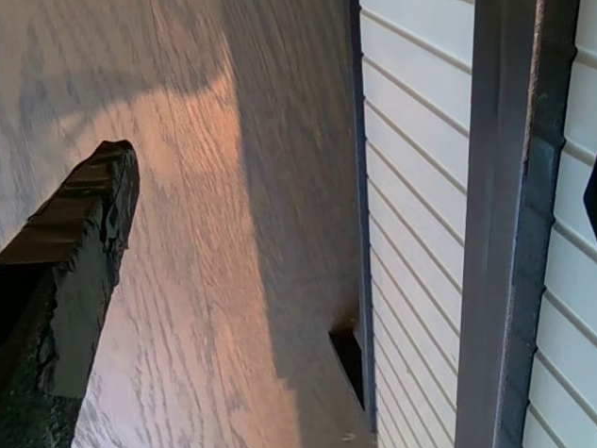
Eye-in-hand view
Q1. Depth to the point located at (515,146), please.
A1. Roughly 143 mm

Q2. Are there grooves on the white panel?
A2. Yes, several grooves.

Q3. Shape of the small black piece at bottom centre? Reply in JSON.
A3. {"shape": "triangular"}

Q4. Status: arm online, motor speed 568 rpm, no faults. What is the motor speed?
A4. 568 rpm

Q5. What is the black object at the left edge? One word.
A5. Gripper

